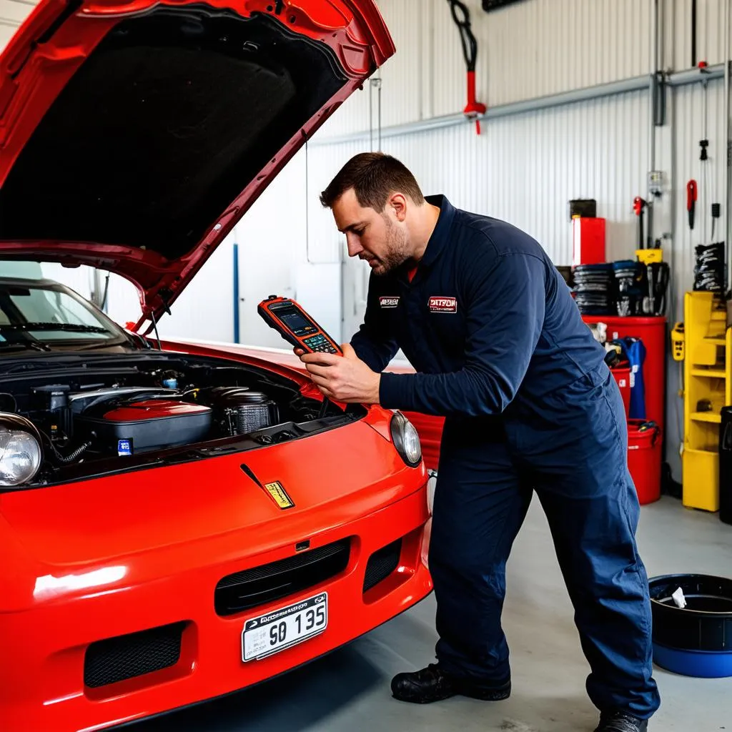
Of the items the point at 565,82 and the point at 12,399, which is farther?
the point at 565,82

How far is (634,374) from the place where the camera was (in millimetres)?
4770

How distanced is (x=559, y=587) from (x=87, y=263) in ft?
7.74

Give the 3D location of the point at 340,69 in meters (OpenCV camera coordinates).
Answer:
(-0.08, -0.93, 2.38)

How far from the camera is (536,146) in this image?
6234 millimetres

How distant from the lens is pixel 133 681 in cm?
167

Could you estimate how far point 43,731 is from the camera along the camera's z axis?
1533 millimetres

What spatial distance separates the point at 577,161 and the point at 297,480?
4697 millimetres

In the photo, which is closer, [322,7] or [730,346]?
[322,7]

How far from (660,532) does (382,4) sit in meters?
6.13

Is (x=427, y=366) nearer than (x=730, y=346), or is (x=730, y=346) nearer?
(x=427, y=366)

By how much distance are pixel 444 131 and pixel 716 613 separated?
5.67 meters

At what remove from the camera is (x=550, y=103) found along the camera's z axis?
6.00 m

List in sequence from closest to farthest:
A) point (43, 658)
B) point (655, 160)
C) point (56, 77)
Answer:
point (43, 658) < point (56, 77) < point (655, 160)

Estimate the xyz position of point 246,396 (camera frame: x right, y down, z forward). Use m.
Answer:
(-0.38, 0.10, 2.44)

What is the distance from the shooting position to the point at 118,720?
5.28 feet

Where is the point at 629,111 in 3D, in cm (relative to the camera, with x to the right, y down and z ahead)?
(190, -183, 548)

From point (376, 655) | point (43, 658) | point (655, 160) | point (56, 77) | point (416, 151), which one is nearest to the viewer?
point (43, 658)

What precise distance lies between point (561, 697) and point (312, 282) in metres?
6.85

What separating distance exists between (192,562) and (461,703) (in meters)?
1.04

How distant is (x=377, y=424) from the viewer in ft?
7.79

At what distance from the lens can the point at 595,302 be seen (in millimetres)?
5043

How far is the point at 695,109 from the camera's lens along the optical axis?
16.6 ft
